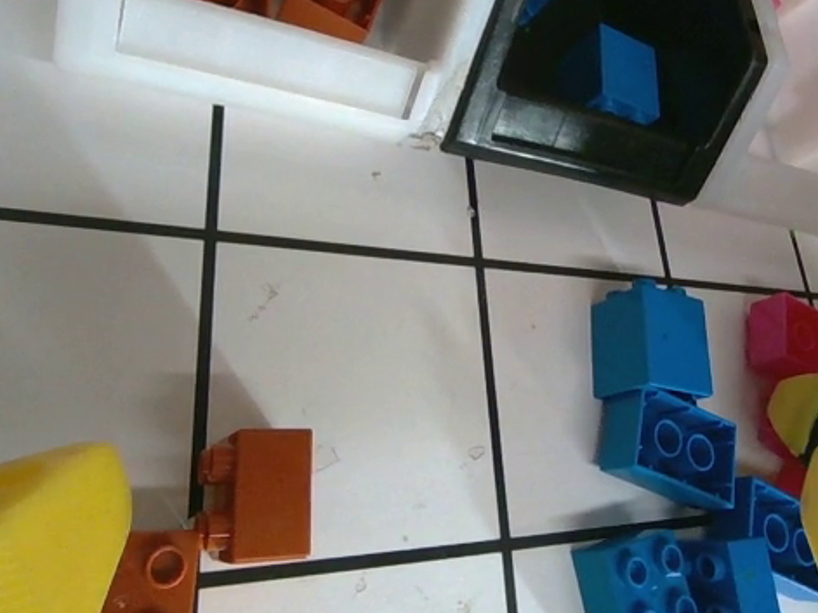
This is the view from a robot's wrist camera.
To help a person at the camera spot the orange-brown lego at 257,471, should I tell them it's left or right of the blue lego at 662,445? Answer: left
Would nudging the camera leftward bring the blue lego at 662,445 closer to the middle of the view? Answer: no
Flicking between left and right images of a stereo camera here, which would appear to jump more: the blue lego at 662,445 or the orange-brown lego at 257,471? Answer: the orange-brown lego
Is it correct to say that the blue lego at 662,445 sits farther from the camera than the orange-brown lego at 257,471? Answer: yes
